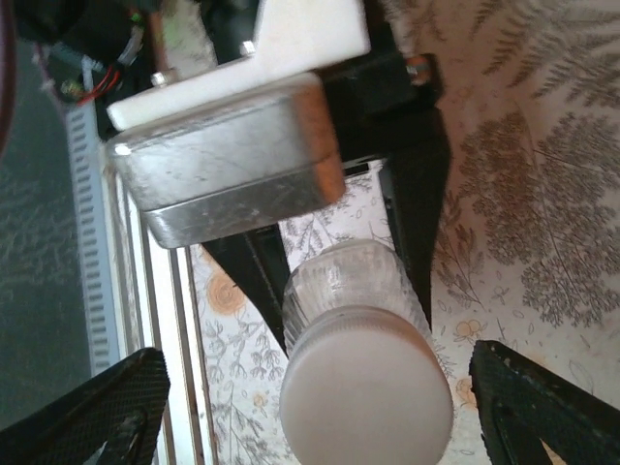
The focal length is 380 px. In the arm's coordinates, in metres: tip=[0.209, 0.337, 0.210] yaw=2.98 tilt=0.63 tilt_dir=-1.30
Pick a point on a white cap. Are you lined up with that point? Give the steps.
White cap: at (366, 399)
Where the gripper would land if lowered straight down: (319, 362)
Error right in the image ≈ 0.014 m
Error up in the image ≈ -0.005 m
Image right, in the arm's axes = (cos(yaw), sin(yaw)) = (cos(2.98), sin(2.98)) = (-0.987, 0.161)
Image up, in the arm's axes = (-sin(yaw), cos(yaw)) = (-0.161, -0.987)
Move = error right · image right + error up · image up = 0.014 · (-0.987, 0.161) + (-0.005) · (-0.161, -0.987) = (-0.013, 0.007) m
New position = tip + move = (0.209, 0.337) + (-0.013, 0.007) = (0.196, 0.344) m
Distance to move = √((-0.013)² + 0.007²) = 0.015 m
Lined up (within 0.02 m)? 0.015 < 0.02, so yes
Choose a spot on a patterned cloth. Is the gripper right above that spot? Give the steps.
Patterned cloth: at (526, 273)
Where the gripper would land if lowered straight down: (319, 362)
Error right in the image ≈ 0.090 m
Error up in the image ≈ 0.019 m
Image right, in the arm's axes = (cos(yaw), sin(yaw)) = (cos(2.98), sin(2.98)) = (-0.987, 0.161)
Image up, in the arm's axes = (-sin(yaw), cos(yaw)) = (-0.161, -0.987)
Move = error right · image right + error up · image up = 0.090 · (-0.987, 0.161) + 0.019 · (-0.161, -0.987) = (-0.092, -0.004) m
New position = tip + move = (0.209, 0.337) + (-0.092, -0.004) = (0.117, 0.333) m
Distance to move = √((-0.092)² + (-0.004)²) = 0.092 m
Lined up (within 0.02 m)? 0.092 ≥ 0.02, so no
